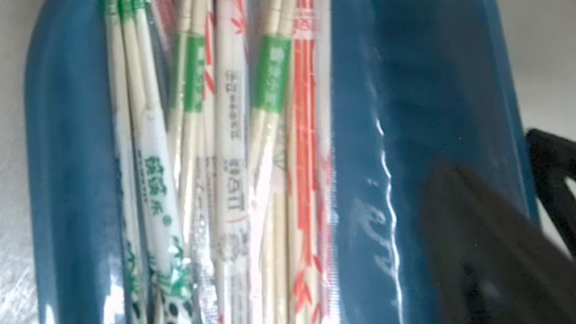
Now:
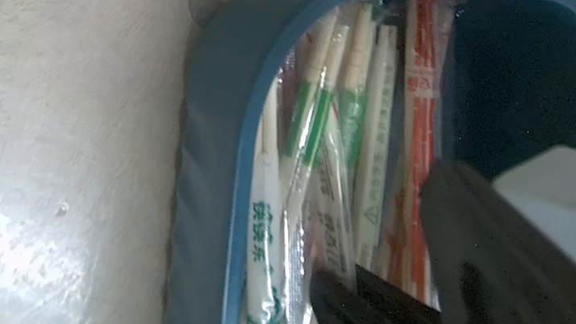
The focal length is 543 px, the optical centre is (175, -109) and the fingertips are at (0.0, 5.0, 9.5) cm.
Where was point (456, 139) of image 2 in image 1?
[366, 74]
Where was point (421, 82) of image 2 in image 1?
[299, 20]
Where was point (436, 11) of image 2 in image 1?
out of view
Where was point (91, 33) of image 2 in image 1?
out of view
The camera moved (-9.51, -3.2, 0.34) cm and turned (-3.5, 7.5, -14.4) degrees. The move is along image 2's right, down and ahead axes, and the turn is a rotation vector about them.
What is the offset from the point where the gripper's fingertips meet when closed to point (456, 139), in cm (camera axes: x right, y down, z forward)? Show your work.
In image 1: (366, 74)
Lens distortion: small
Without the rotation = (366, 74) rotated by (3.5, -7.5, 14.4) degrees = (243, 64)
Disparity in x = 243 − 456 = -213 px
Pixels from centre = 243 − 175 = 68 px
Depth = (focal length × move right − pixels from centre × move ahead) / disparity = (543 × (-9.51) − 68 × 0.34) / (-213) = (-5163.93 − 23.12) / (-213) = -5187.05 / (-213) = 24.4 cm
Right of the camera ≈ 12.7 cm
Down from the camera ≈ 10.5 cm
From the fingertips = (right, down, depth) − fingertips = (12.7, 10.5, 24.4) − (0.0, 5.0, 9.5) = (12.7, 5.5, 14.9) cm
Is that point where the fingertips would close? no
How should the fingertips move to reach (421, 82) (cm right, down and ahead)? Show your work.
In image 1: (299, 20)
Lens distortion: small
Without the rotation = (299, 20) rotated by (3.5, -7.5, 14.4) degrees = (195, 1)
Disparity in x = 195 − 421 = -226 px
Pixels from centre = 195 − 175 = 20 px
Depth = (focal length × move right − pixels from centre × move ahead) / disparity = (543 × (-9.51) − 20 × 0.34) / (-226) = (-5163.93 − 6.8) / (-226) = -5170.73 / (-226) = 22.9 cm
Right of the camera ≈ 10.4 cm
Down from the camera ≈ 7.6 cm
From the fingertips = (right, down, depth) − fingertips = (10.4, 7.6, 22.9) − (0.0, 5.0, 9.5) = (10.4, 2.6, 13.4) cm
Is that point where the fingertips would close? no
